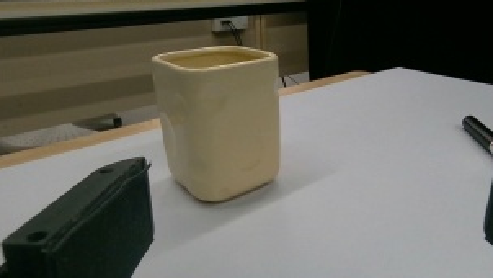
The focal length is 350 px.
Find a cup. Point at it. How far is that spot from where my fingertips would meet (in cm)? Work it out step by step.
Where the fingertips would meet: pixel (311, 169), depth ≈ 11.2 cm
Cup: pixel (217, 98), depth ≈ 24.5 cm
Forward = object depth − fingertip depth = 24.5 − 11.2 = 13.3 cm
Right of the fingertips ≈ -5.2 cm
Down from the fingertips ≈ -4.1 cm
Total distance = √(forward² + right² + down²) = √(13.3² + (-5.2)² + (-4.1)²) = 14.9 cm
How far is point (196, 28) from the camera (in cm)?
151.2
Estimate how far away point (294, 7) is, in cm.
141.8
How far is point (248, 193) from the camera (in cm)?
29.7
